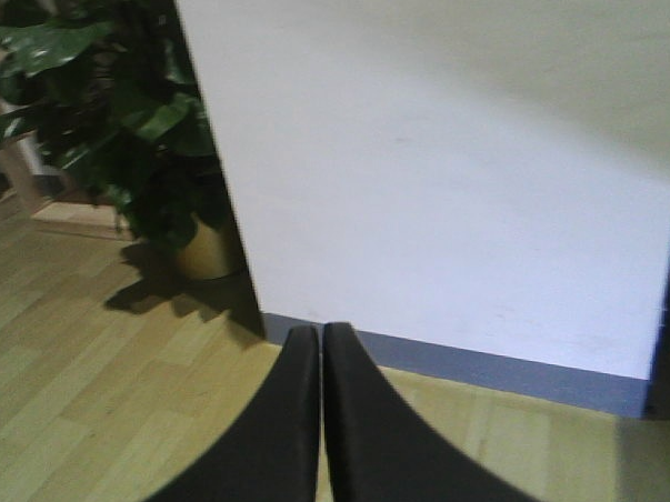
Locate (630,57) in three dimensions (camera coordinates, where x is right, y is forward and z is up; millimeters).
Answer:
(439, 830, 289)

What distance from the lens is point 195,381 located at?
1466 millimetres

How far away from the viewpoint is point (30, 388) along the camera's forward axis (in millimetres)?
1535

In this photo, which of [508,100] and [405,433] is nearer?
[405,433]

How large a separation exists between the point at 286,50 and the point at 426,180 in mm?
367

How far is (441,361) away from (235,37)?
2.846 ft

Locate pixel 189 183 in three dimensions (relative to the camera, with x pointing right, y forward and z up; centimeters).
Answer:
(-41.7, 156.1, 19.3)

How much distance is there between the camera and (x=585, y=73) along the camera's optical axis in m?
0.867

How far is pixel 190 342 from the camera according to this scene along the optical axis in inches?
63.25

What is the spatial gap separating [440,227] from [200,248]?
89.4 cm

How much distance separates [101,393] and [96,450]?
193 mm

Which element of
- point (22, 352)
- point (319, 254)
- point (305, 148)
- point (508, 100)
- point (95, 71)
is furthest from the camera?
point (22, 352)

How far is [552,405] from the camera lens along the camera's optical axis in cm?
127.3

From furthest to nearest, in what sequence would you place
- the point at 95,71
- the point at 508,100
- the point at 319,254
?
the point at 95,71, the point at 319,254, the point at 508,100

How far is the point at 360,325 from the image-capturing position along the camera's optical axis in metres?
1.381

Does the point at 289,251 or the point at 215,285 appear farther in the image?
the point at 215,285

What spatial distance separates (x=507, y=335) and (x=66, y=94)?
115.4cm

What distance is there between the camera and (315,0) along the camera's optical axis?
37.70 inches

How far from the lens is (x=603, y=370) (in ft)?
3.861

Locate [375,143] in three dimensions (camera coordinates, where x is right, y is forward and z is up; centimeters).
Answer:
(7.8, 107.3, 21.0)

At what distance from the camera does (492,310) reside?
1.196 m

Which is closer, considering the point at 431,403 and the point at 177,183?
the point at 431,403

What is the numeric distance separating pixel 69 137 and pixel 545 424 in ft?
4.480
